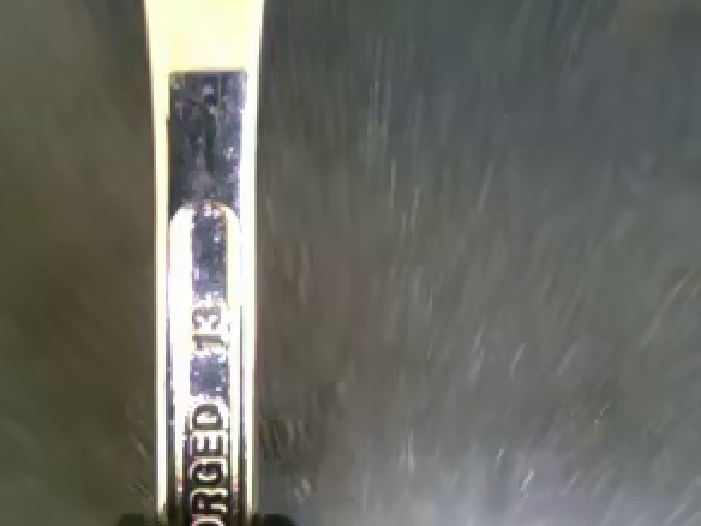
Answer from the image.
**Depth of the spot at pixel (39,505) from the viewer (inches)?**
8.5in

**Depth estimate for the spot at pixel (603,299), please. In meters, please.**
0.254m

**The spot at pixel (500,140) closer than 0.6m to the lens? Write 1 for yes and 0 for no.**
1

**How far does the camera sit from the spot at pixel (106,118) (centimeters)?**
25.1cm

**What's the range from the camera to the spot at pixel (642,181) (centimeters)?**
26.6cm

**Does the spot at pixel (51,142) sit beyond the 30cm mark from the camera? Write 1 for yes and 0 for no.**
0

